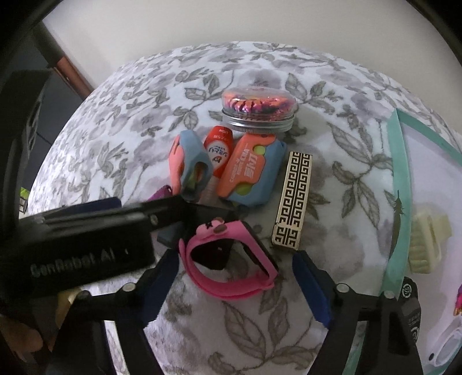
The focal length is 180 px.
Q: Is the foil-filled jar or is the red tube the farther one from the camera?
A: The red tube
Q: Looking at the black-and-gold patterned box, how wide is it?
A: 0.8 in
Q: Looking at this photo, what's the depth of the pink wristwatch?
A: 5.2 in
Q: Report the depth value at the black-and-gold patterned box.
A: 4.9 in
